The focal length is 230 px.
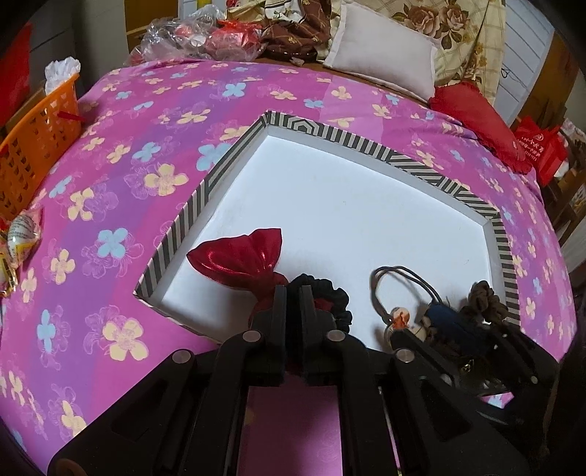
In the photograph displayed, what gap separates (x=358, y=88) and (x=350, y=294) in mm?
445

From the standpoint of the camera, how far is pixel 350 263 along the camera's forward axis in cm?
17.9

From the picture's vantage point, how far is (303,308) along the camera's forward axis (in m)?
0.10

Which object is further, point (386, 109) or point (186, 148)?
point (386, 109)

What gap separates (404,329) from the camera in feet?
0.37

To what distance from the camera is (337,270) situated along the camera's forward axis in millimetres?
174

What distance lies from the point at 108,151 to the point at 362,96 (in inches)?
17.65

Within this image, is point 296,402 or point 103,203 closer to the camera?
point 296,402

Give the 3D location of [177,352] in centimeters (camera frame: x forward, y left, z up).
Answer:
(6.6, 4.0, -4.0)

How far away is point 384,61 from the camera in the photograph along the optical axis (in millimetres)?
513

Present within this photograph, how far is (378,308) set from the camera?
0.16 meters

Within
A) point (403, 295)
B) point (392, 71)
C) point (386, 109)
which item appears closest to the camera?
point (403, 295)

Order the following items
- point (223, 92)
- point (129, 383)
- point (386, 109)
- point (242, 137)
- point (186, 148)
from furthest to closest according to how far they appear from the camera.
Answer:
point (386, 109), point (223, 92), point (186, 148), point (242, 137), point (129, 383)

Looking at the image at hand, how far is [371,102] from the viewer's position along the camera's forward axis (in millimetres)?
353

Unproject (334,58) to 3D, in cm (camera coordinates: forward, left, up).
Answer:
(53.9, -14.4, 58.1)

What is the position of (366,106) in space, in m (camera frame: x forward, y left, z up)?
(0.338, -0.138, 0.240)

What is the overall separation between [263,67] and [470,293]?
57.2 cm

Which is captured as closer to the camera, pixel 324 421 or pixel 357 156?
pixel 324 421

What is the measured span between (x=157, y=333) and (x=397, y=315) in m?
0.18

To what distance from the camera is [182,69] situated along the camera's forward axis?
0.39 m

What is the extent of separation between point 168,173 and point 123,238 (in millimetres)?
80

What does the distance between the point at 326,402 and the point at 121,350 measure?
153 millimetres

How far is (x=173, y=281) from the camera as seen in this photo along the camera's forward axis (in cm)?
14.9
